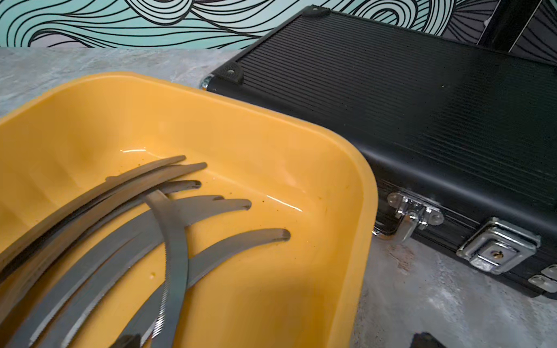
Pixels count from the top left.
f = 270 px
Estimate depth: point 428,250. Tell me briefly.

Point 428,250 sits 19.9 cm from the camera.

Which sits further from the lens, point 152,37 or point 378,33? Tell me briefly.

Of point 378,33 and point 152,37, the one with the larger depth is point 152,37.

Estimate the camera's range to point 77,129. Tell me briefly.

Relative to the camera, point 77,129 sits at a depth of 21.2 cm.

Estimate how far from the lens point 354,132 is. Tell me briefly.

Point 354,132 has a depth from the camera of 20.2 cm.

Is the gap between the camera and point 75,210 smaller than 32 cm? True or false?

True.

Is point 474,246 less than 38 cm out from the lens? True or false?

True.

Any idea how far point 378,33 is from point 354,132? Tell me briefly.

From point 378,33 to point 354,132 it is 17.2 cm.

